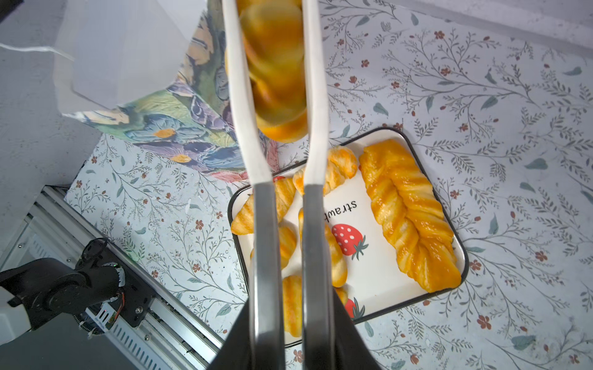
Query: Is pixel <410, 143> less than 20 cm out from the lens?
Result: nope
